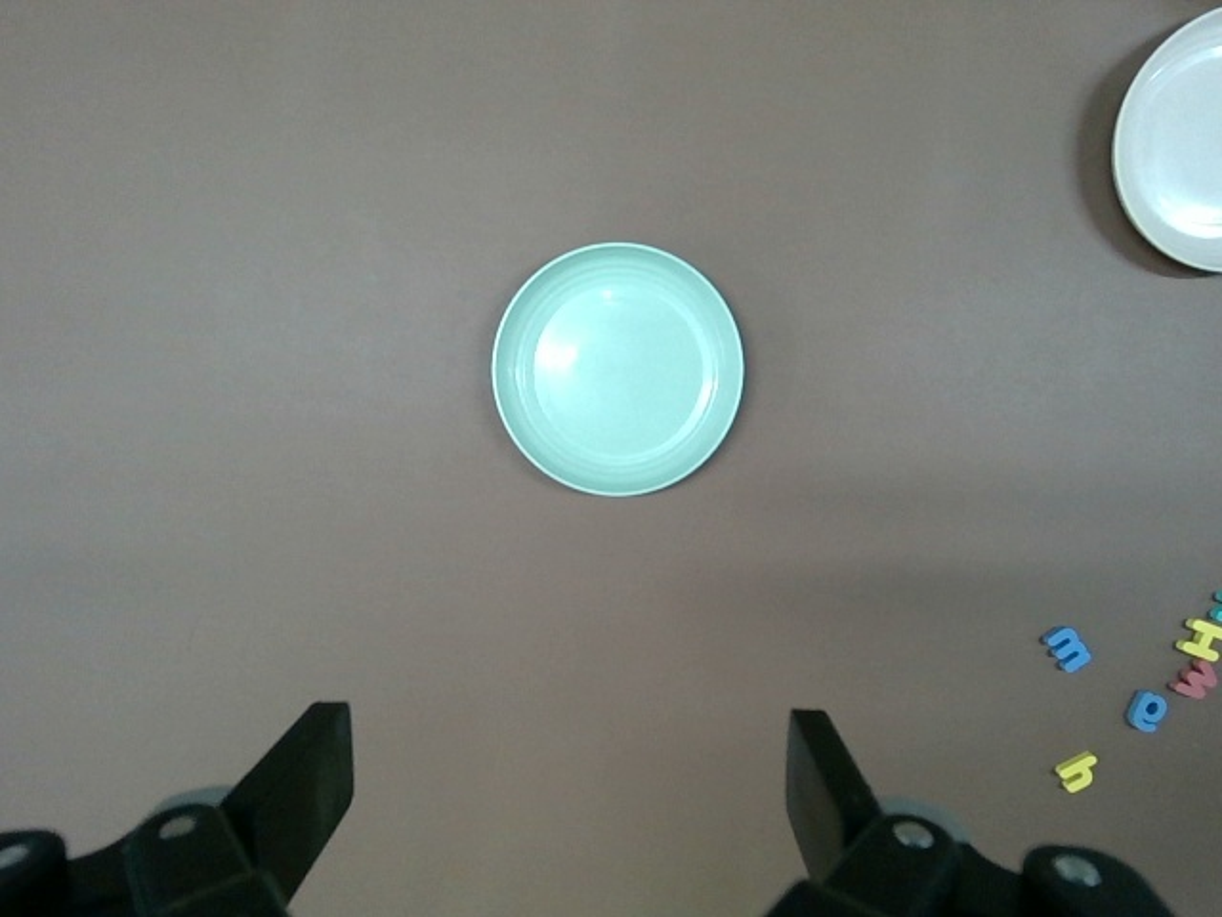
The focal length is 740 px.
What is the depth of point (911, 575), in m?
0.63
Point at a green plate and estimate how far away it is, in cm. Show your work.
Location: (617, 352)
Edge pixels: (618, 243), (618, 495)
Size in the image = 495 − 243 = 252 px
Physical size ≈ 20.0 cm
Distance from the camera = focal length × physical size ÷ size in the image = 740 × 20.0 ÷ 252 = 58.7 cm
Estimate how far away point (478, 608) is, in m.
0.63
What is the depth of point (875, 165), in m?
0.60
